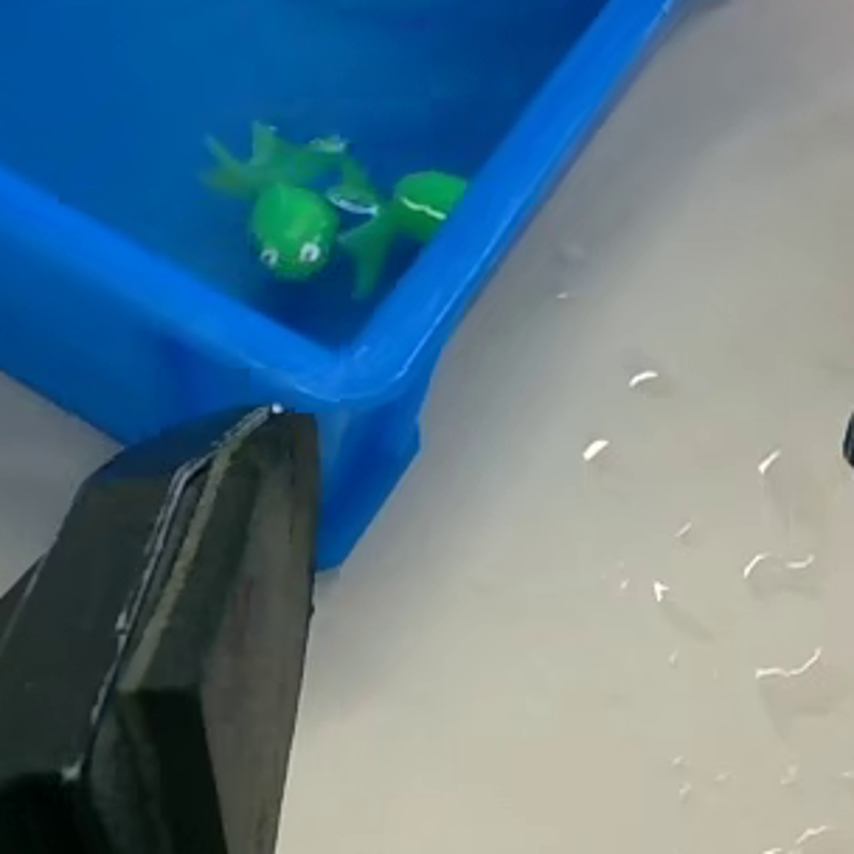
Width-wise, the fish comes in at 1.6 centimeters.
